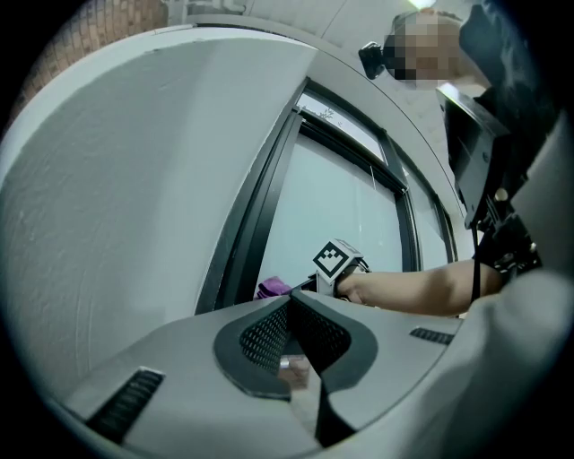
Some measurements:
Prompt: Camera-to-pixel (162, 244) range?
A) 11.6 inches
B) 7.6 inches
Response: B)

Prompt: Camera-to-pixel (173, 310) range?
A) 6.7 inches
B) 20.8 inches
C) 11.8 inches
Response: A)

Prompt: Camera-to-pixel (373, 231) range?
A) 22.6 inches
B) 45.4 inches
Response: A)

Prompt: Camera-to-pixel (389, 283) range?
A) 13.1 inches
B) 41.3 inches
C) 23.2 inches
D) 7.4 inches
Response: D)

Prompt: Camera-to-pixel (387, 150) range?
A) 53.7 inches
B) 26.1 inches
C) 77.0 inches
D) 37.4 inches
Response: D)

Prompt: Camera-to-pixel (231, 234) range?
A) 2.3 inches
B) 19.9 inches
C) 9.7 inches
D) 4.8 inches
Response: C)

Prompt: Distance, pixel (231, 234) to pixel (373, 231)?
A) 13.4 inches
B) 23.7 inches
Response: B)

